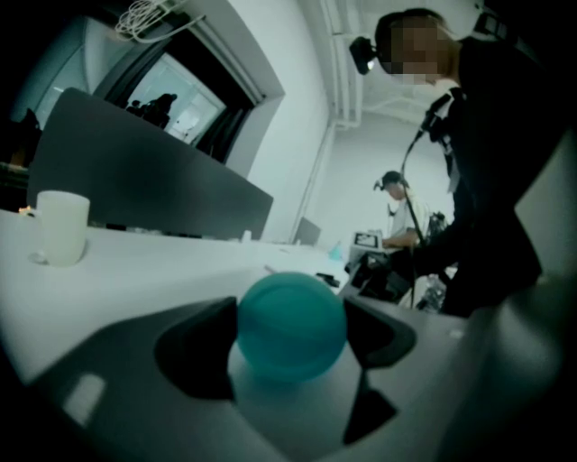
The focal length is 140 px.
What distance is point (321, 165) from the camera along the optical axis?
1.678m

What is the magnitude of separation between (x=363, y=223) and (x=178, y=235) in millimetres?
1843

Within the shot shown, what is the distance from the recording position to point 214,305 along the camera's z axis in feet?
0.197

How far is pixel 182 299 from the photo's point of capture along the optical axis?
139 millimetres

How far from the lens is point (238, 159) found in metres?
0.756

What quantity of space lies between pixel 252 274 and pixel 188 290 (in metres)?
0.155

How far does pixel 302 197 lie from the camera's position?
1.631 metres

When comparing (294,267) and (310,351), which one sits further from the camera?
(294,267)

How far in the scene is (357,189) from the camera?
1.700 m

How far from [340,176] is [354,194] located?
34.0 cm

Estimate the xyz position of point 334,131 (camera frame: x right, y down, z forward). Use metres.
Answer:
(0.707, -1.563, 1.778)

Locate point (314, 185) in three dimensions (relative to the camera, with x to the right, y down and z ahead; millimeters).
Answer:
(313, -586, 1660)

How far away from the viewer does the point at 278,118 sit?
2.447 ft

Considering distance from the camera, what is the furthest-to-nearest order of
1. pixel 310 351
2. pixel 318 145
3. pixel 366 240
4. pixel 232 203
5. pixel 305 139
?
pixel 318 145
pixel 305 139
pixel 232 203
pixel 366 240
pixel 310 351

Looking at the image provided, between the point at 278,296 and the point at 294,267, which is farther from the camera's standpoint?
the point at 294,267

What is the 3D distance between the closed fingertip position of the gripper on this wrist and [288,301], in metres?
0.044

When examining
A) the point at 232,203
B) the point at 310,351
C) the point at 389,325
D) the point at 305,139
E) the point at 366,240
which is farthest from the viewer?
the point at 305,139

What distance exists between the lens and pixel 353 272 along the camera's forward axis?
0.722 ft

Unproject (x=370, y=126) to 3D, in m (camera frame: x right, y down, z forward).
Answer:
(1.297, -1.670, 1.653)

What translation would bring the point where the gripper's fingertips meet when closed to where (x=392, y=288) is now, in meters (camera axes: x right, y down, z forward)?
(0.175, 0.048, 0.087)

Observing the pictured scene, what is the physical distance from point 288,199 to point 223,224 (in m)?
0.909

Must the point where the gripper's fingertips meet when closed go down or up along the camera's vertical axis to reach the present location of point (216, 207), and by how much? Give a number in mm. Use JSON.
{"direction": "up", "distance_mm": 130}

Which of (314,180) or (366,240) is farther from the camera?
(314,180)

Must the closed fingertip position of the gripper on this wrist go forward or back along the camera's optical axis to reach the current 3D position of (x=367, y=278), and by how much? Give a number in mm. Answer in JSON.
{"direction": "forward", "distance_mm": 102}

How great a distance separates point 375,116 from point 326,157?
1.238 m

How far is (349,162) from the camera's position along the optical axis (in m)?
1.762

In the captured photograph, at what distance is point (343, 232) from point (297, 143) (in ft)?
3.974
